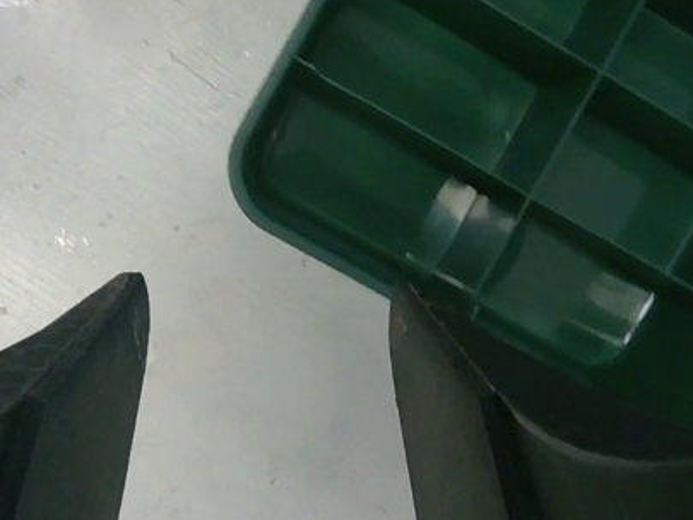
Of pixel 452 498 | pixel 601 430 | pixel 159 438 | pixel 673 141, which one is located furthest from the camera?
pixel 159 438

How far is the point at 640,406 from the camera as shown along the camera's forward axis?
0.365 meters

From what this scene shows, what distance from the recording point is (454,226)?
0.379m

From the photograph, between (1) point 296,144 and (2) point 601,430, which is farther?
(1) point 296,144

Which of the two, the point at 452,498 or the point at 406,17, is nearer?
the point at 452,498

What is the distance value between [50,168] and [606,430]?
33.0 cm

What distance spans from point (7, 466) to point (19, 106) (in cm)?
31.7

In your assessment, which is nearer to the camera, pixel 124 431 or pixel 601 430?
pixel 601 430

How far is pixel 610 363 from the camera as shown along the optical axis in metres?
0.398

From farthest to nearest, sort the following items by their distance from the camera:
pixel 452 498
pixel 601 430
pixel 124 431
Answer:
pixel 124 431
pixel 452 498
pixel 601 430

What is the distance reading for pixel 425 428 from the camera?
11.7cm

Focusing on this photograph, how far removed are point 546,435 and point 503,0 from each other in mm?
334

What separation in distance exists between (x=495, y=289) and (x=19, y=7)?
274 mm

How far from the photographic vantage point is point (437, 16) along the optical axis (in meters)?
0.353

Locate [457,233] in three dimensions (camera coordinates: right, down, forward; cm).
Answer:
(5.5, -1.4, 37.9)

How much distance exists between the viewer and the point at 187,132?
0.357 m

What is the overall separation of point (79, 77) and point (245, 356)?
161 mm

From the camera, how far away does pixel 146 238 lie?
0.362 m

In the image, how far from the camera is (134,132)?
354 millimetres

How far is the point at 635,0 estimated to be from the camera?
314 mm

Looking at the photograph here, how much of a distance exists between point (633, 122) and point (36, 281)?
0.298 meters

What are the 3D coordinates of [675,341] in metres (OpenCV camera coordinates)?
(0.156, 0.038, 0.372)

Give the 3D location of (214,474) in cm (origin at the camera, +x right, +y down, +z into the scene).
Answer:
(-6.8, 10.9, 38.5)
